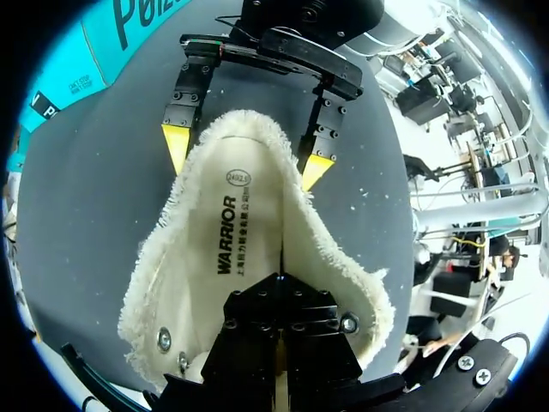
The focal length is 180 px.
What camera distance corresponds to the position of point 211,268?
11.1 cm

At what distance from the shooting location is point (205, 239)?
113 millimetres

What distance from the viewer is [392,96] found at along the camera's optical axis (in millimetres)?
1429

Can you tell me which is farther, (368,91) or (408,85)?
(408,85)

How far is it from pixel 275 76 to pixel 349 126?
10.8 centimetres

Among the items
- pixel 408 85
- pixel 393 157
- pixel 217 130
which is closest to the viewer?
pixel 217 130

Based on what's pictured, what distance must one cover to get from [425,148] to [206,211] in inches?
102.10

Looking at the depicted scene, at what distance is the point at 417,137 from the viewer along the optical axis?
161.1cm

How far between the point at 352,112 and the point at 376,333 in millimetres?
241

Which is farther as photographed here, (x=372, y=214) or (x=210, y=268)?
(x=372, y=214)

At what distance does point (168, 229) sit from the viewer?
0.077 m

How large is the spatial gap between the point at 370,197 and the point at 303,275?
0.134 metres

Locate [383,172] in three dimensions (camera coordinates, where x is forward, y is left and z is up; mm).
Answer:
(206, -130, 52)

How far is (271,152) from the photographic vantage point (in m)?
0.119

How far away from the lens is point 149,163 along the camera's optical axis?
11.9 centimetres

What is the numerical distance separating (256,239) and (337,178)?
0.108m

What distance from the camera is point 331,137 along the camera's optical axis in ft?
0.385

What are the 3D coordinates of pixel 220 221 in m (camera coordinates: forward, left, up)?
(0.112, 0.040, -0.006)

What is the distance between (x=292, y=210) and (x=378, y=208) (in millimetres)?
136

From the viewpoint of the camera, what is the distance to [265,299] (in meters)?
0.084

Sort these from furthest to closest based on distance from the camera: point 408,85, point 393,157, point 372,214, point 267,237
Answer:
point 408,85 > point 393,157 > point 372,214 > point 267,237

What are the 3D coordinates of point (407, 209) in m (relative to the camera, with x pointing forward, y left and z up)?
(0.219, -0.183, 0.005)

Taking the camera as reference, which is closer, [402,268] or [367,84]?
[402,268]
